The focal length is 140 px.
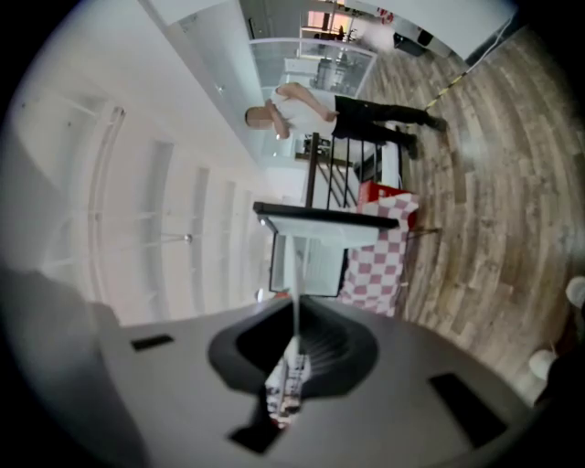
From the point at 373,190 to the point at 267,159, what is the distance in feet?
11.09

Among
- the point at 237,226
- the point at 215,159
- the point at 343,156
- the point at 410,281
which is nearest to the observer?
the point at 410,281

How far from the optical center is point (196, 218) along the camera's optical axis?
313.3 centimetres

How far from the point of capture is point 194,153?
2.31 m

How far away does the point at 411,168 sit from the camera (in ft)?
3.53

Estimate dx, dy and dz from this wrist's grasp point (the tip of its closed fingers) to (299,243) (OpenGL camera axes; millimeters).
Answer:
(42, -42, -897)

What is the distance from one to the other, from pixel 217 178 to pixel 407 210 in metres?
4.46

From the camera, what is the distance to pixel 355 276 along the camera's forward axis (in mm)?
716

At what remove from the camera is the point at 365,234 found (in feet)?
1.38

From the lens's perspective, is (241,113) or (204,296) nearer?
(241,113)

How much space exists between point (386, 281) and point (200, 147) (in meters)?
3.40

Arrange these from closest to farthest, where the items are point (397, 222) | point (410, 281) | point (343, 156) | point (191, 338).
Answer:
point (191, 338) < point (397, 222) < point (410, 281) < point (343, 156)

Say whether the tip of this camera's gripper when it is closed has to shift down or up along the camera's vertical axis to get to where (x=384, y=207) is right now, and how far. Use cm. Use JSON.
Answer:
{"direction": "up", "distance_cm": 18.5}

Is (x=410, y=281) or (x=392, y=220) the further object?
(x=410, y=281)

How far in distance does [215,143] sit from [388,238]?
2894 millimetres

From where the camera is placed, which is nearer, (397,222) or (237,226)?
(397,222)

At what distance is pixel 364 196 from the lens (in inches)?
44.52

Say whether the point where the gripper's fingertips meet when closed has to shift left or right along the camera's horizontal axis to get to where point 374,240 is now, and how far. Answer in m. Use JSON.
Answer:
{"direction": "right", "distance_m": 0.277}

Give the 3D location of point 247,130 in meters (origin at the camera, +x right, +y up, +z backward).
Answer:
(-0.927, 1.973, -2.277)

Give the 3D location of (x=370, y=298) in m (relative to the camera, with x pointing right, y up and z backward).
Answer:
(0.456, -0.407, -0.717)

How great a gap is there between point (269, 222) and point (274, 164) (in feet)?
11.95

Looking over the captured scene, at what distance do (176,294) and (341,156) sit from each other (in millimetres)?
5250

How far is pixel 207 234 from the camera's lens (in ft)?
11.33

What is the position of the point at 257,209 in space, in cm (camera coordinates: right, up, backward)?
(-10.5, 5.9, -38.0)

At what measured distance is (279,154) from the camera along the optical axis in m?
3.63

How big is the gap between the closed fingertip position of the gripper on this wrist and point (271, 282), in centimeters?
76.2

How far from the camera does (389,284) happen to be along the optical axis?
713 mm
